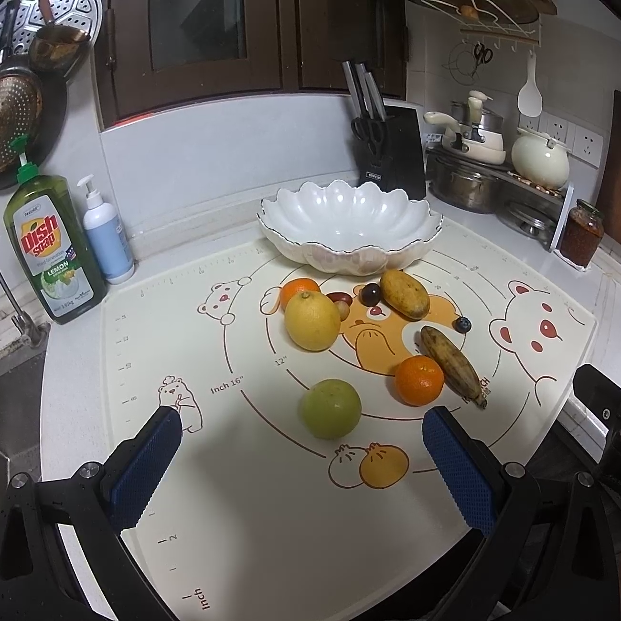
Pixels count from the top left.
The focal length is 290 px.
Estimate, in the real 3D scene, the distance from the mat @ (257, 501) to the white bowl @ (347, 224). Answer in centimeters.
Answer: 46 centimeters.
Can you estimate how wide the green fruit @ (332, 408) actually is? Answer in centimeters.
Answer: 5 centimeters.
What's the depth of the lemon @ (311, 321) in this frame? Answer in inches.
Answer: 11 inches.
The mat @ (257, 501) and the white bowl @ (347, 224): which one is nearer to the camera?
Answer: The mat.
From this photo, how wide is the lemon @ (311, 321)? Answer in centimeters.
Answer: 6 centimeters.
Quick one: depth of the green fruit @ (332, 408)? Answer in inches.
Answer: 8 inches.
